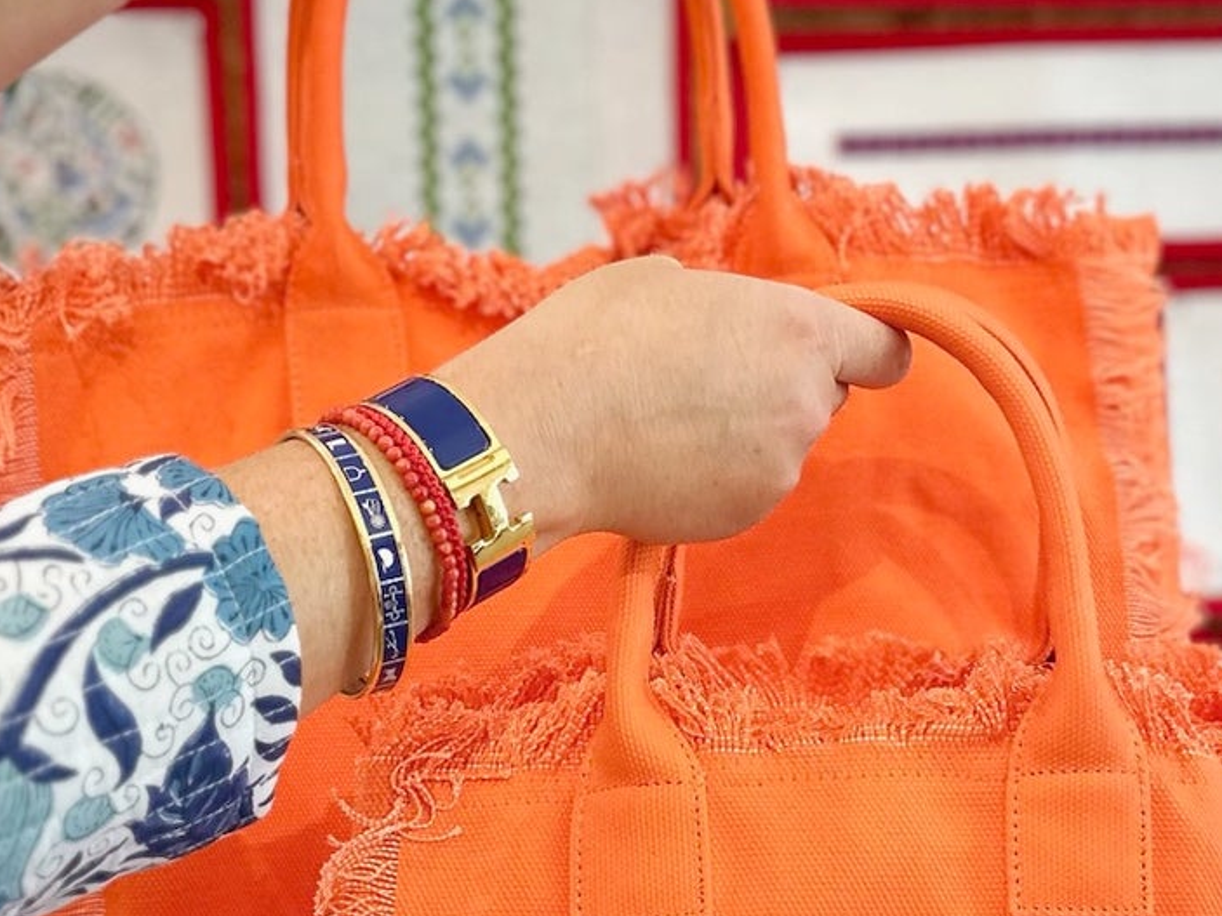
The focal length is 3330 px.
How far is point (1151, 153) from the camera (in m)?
1.51
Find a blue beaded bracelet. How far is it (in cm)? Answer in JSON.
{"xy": [374, 555], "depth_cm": 86.7}
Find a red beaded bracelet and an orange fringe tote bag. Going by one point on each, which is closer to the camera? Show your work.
Red beaded bracelet: pixel (425, 504), depth ≈ 87.5 cm
Orange fringe tote bag: pixel (331, 336), depth ≈ 102.1 cm
Compare the depths: 87.5 < 102.1
Answer: red beaded bracelet
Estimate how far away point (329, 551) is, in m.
0.87
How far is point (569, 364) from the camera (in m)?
0.90
